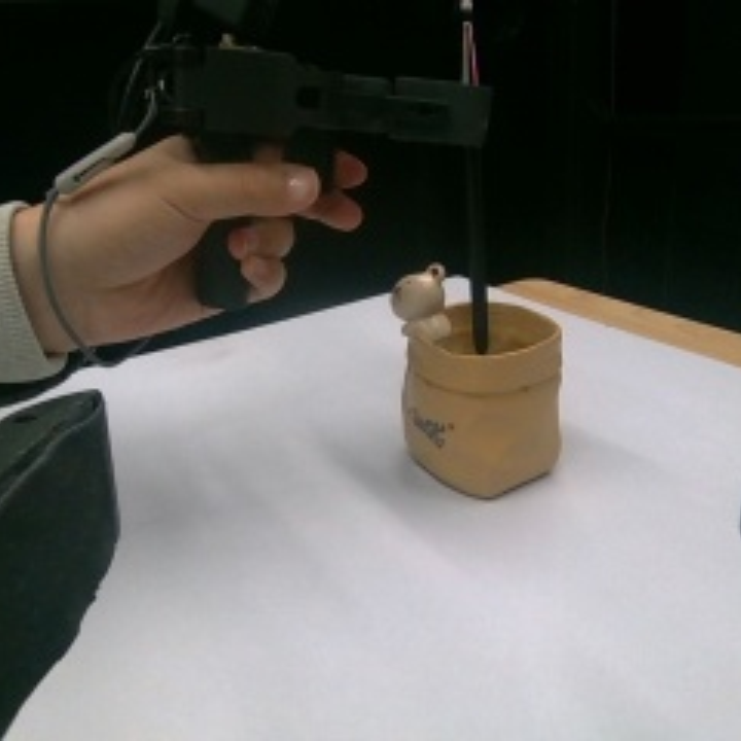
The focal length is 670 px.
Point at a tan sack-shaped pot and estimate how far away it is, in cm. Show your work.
Position in the image: (483, 439)
Edge pixels: (402, 399), (557, 399)
Span in the image = 557 − 402 = 155 px
Actual span ≈ 7.6 cm
Distance from the camera = focal length × actual span / span in the image = 670 × 7.6 / 155 = 32.9 cm
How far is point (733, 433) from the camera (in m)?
0.366
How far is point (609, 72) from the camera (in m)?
1.383
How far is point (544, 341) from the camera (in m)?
0.334
